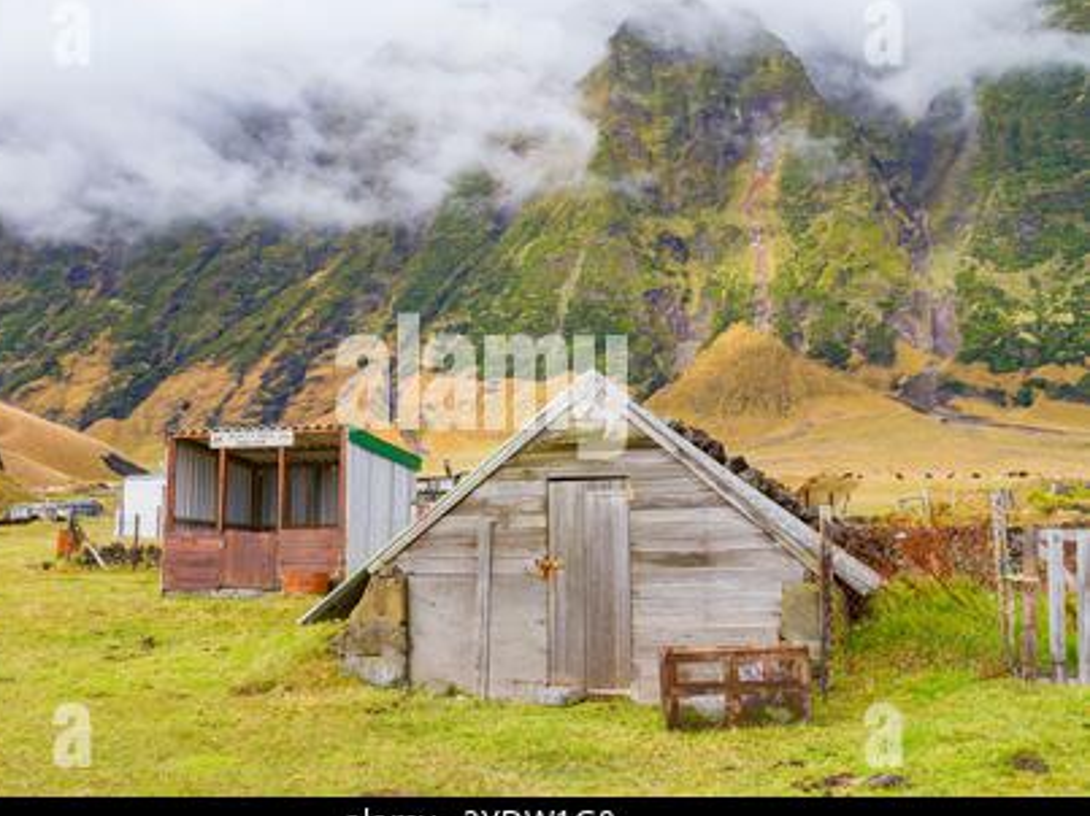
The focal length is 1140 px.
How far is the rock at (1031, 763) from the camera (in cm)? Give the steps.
Opposite edges: (1009, 760), (1049, 766)
Physical size ≈ 35.7 cm
Size in pixels = √((1049 - 1009)² + (766 - 760)²) = 40 px
Depth = focal length · physical size / size in pixels = 1140 · 35.7 / 40 = 1017.5 cm
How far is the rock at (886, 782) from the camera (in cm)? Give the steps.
Opposite edges: (866, 781), (906, 781)
Physical size ≈ 33.8 cm
Size in pixels = 906 - 866 = 40 px
Depth = focal length · physical size / size in pixels = 1140 · 33.8 / 40 = 963.3 cm
